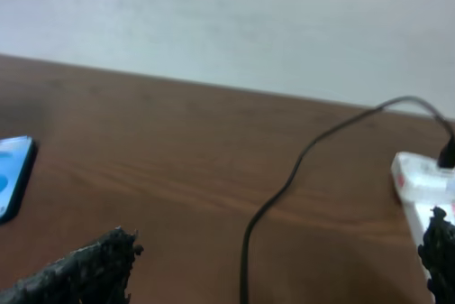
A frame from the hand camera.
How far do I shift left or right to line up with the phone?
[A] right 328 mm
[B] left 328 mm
B
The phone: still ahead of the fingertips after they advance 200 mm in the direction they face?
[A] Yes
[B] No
A
